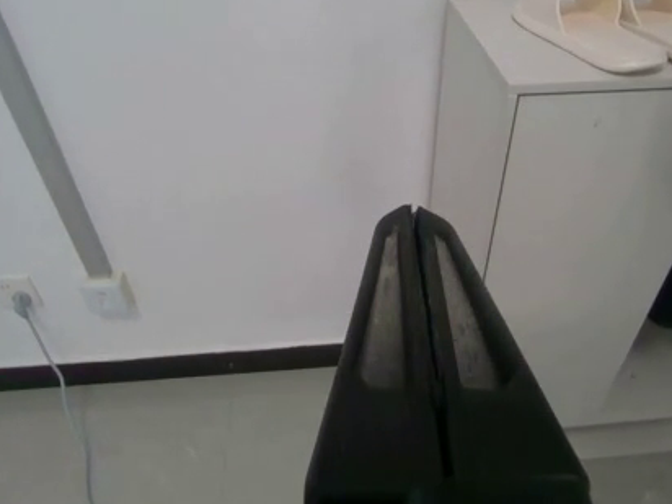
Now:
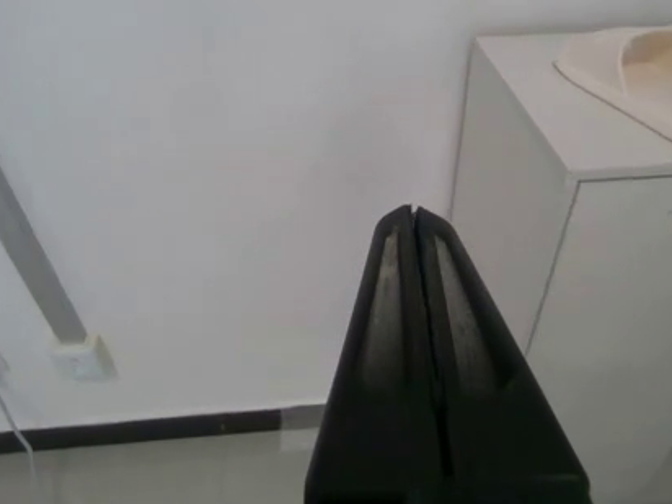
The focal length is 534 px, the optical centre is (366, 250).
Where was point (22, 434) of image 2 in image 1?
[57, 368]
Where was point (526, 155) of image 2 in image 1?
[484, 85]
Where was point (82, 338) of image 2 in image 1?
[108, 273]
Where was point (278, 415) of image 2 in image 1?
[280, 355]
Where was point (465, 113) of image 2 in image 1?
[443, 67]
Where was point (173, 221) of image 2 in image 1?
[192, 164]
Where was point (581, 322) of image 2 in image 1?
[531, 223]
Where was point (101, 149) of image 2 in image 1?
[132, 97]
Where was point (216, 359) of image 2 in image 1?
[227, 297]
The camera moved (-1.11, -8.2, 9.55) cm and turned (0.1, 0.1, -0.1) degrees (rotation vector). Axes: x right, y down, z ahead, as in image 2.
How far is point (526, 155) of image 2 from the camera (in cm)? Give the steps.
Same point in image 1: (484, 85)
Lens distortion: small
With the camera's turn undone = (484, 85) rotated by (-0.1, -0.1, 0.1) degrees = (483, 86)
Disparity in y = 86 - 155 = -69 px
Pixels from centre = 86 - 250 = -164 px
Depth = (focal length * move down - pixels from centre * move ahead) / disparity = (534 * (-8.2) - (-164) * 9.55) / (-69) = (-4378.8 - (-1566.2)) / (-69) = -2812.6 / (-69) = 40.8 cm
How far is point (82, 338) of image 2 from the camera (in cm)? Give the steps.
Same point in image 1: (108, 273)
Lens distortion: small
With the camera's turn undone = (108, 273) rotated by (-0.1, -0.1, 0.1) degrees = (107, 274)
Disparity in y = 274 - 338 = -64 px
Pixels from centre = 274 - 250 = 24 px
Depth = (focal length * move down - pixels from centre * move ahead) / disparity = (534 * (-8.2) - 24 * 9.55) / (-64) = (-4378.8 - 229.2) / (-64) = -4608 / (-64) = 72.0 cm
